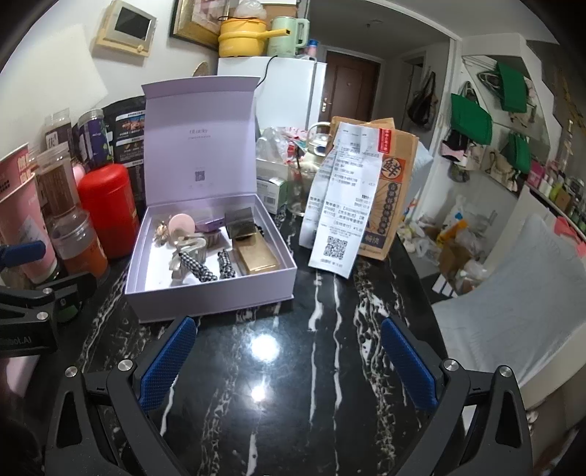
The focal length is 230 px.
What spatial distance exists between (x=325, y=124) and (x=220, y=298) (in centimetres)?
46.0

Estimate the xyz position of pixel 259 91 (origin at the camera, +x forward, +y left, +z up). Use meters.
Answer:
(0.835, 0.132, 0.720)

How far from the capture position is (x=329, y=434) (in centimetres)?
17.2

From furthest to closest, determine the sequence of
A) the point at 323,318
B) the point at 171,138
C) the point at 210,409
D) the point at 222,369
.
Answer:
the point at 171,138 > the point at 323,318 > the point at 222,369 > the point at 210,409

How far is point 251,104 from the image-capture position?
38.1 cm

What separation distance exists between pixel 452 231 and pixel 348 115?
2671 mm

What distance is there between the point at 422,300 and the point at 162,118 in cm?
58.0

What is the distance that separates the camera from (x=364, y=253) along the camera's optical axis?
403 mm

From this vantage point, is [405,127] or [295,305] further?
[405,127]

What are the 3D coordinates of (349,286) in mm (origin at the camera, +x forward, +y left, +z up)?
(347, -97, -58)

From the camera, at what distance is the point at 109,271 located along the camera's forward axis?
0.295 metres

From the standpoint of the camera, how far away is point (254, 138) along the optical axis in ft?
1.320

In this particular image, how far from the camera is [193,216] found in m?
0.411

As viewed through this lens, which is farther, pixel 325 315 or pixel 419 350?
pixel 325 315

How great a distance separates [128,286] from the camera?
22.2cm

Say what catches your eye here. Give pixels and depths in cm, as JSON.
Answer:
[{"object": "brown paper bag", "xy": [396, 190], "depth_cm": 32.1}, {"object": "black marble desk", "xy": [330, 293], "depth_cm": 33.2}]

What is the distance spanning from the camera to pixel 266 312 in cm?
29.2

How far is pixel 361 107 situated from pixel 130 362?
4.079 metres
